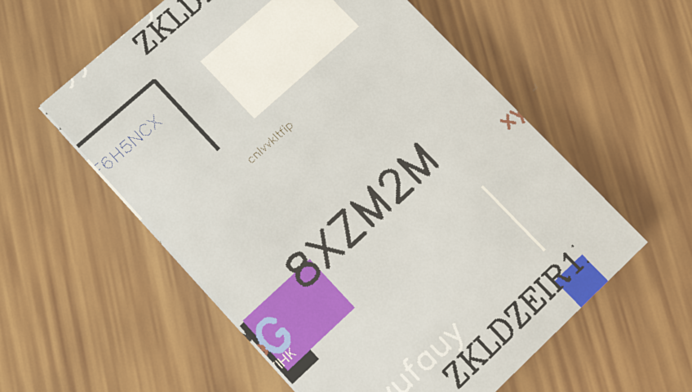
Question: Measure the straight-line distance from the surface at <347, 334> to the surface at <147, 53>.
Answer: 0.121 meters

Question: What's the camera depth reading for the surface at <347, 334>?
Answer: 0.323 meters

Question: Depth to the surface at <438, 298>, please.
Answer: 0.326 meters

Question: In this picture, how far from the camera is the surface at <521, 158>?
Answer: 0.336 meters

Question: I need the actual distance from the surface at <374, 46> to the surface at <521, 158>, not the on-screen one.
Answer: 0.065 meters

